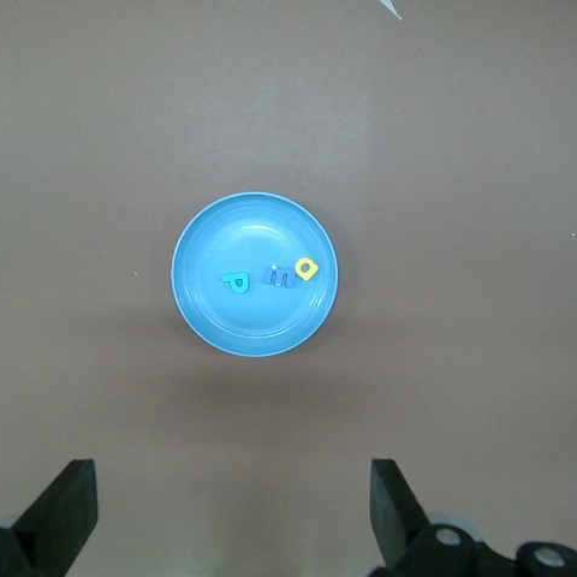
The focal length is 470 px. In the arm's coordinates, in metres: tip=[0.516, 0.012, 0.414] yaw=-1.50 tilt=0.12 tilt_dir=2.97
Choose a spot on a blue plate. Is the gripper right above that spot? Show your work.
Blue plate: pixel (254, 259)
Where the gripper would land: (265, 276)
Gap right in the image ≈ -0.014 m
Gap up in the image ≈ 0.021 m
Image right, in the arm's axes = (cos(yaw), sin(yaw)) = (cos(-1.50), sin(-1.50)) = (0.071, -0.997)
Image up, in the arm's axes = (-sin(yaw), cos(yaw)) = (0.997, 0.071)
Move = gap right * image right + gap up * image up = -0.014 * (0.071, -0.997) + 0.021 * (0.997, 0.071) = (0.020, 0.015) m
Target = tip + move = (0.516, 0.012) + (0.020, 0.015) = (0.536, 0.027) m
Distance to move = sqrt(0.020^2 + 0.015^2) = 0.025 m
Lined up (within 0.02 m)? 0.025 >= 0.02, so no
